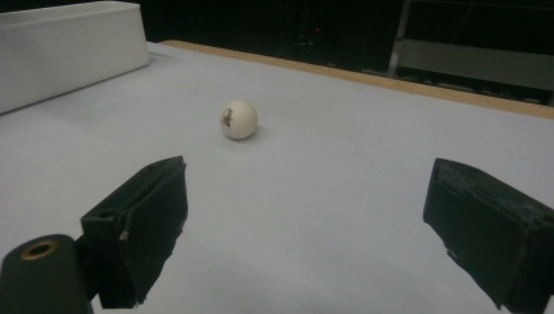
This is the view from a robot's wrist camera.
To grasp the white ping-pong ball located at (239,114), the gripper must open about 3.6 centimetres.
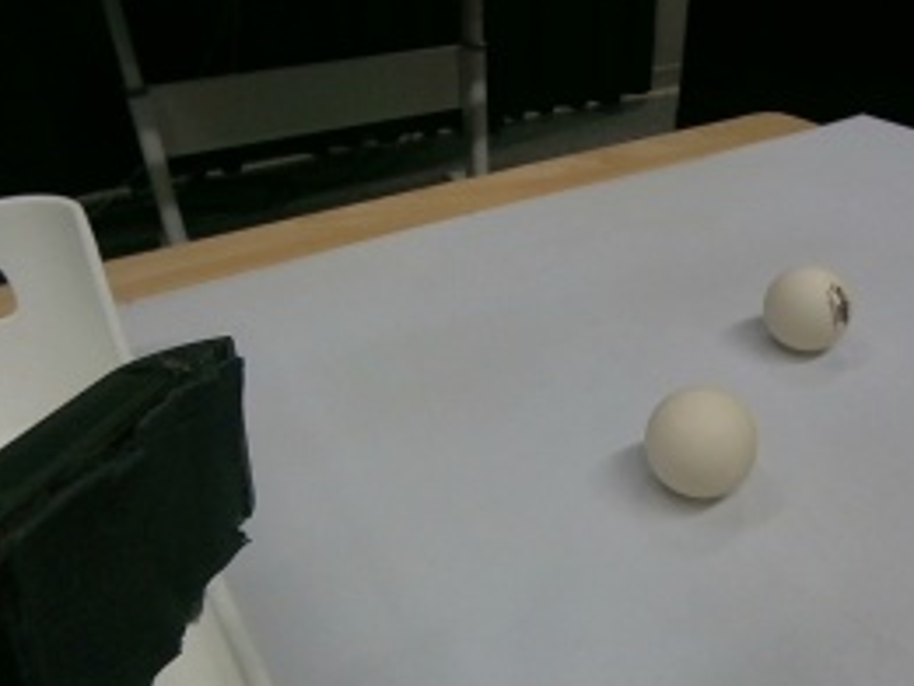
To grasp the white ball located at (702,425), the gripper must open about 3.8 centimetres.
